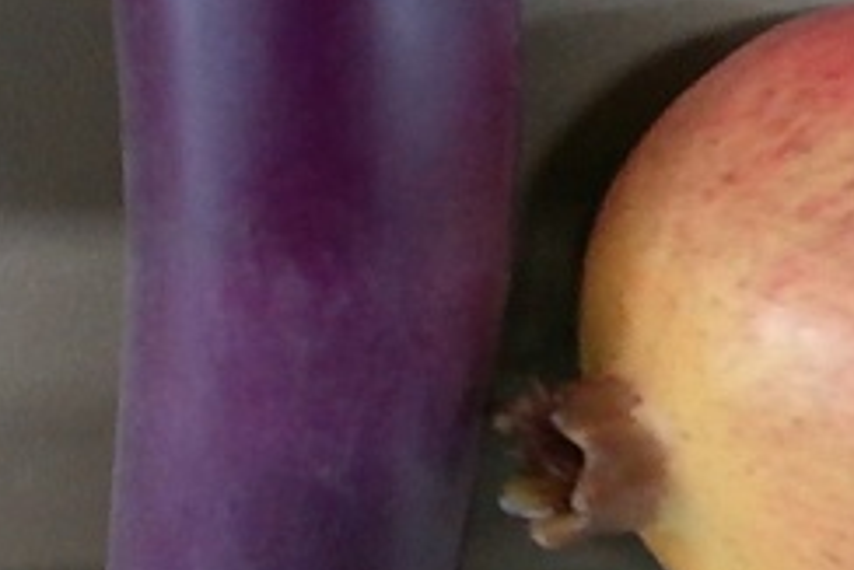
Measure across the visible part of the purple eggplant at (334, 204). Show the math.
Real span ≈ 3.7 cm
Opposite edges: (127, 202), (512, 206)
Span in the image = √((512 − 127)² + (206 − 202)²) = 385 px
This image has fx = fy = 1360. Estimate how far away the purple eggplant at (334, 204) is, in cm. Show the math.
Depth = focal length × real span / span in the image = 1360 × 3.7 / 385 = 13.1 cm
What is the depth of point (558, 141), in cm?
16.7
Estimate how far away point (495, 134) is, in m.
0.126
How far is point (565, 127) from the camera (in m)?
0.167
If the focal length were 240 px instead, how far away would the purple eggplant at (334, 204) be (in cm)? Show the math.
Depth = focal length × real span / span in the image = 240 × 3.7 / 385 = 2.3 cm
